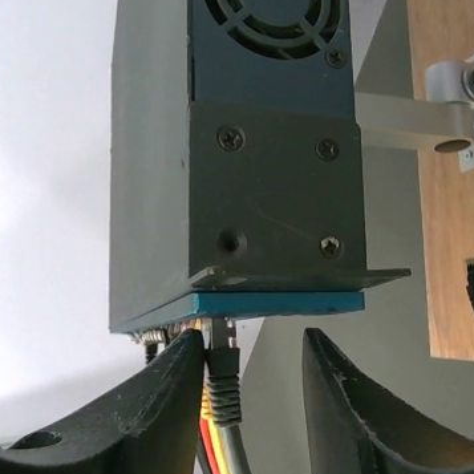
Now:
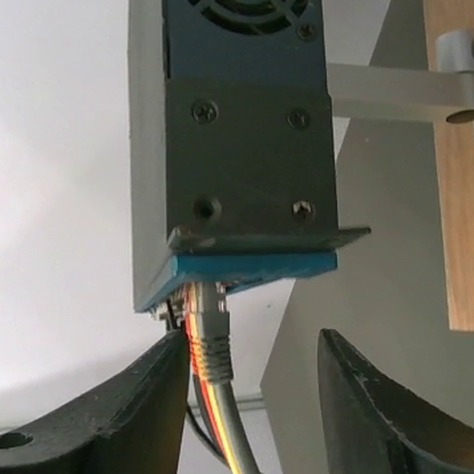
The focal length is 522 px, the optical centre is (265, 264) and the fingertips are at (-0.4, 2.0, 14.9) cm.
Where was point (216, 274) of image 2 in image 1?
[237, 313]
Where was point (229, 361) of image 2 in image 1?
[237, 402]
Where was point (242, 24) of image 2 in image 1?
[270, 47]
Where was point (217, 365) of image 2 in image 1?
[225, 406]
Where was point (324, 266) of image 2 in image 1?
[351, 306]
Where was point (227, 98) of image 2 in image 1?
[255, 125]
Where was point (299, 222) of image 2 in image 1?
[327, 259]
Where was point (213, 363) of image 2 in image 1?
[220, 403]
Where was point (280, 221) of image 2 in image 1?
[308, 257]
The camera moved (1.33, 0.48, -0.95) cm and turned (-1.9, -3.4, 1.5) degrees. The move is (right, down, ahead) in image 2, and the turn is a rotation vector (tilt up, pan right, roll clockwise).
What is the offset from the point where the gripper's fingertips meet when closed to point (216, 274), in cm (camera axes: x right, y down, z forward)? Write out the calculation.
Match in image 1: (237, 313)
Lens distortion: small
Without the rotation = (237, 313) rotated by (1.9, 3.4, -1.5) degrees = (269, 296)
Disparity in x = 269 - 216 = 53 px
Pixels from centre = 269 - 265 = 4 px
Depth = (focal length × move right - pixels from centre × move ahead) / disparity = (522 × 1.33 - 4 × (-0.95)) / 53 = (694.26 - (-3.8)) / 53 = 698.06 / 53 = 13.2 cm
Right of the camera = (x - centre x) × depth / focal length = (216 - 265) × 13.2 / 522 = -1.2 cm
Down from the camera = (y - centre y) × depth / focal length = (274 - 264) × 13.2 / 522 = 0.3 cm
Offset = (right, down, depth) - fingertips = (-1.2, 0.3, 13.2) - (-0.4, 2.0, 14.9) = (-0.8, -1.7, -1.7) cm
If I closed now, would that point be between the fingertips? no
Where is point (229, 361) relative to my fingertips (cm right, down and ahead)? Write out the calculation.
Match in image 1: (237, 402)
Lens distortion: small
Without the rotation = (237, 402) rotated by (1.9, 3.4, -1.5) degrees = (271, 384)
Disparity in x = 271 - 229 = 42 px
Pixels from centre = 271 - 265 = 6 px
Depth = (focal length × move right - pixels from centre × move ahead) / disparity = (522 × 1.33 - 6 × (-0.95)) / 42 = (694.26 - (-5.7)) / 42 = 699.96 / 42 = 16.7 cm
Right of the camera = (x - centre x) × depth / focal length = (229 - 265) × 16.7 / 522 = -1.2 cm
Down from the camera = (y - centre y) × depth / focal length = (361 - 264) × 16.7 / 522 = 3.1 cm
Offset = (right, down, depth) - fingertips = (-1.2, 3.1, 16.7) - (-0.4, 2.0, 14.9) = (-0.8, 1.1, 1.8) cm
If I closed now, would that point be between the fingertips? no
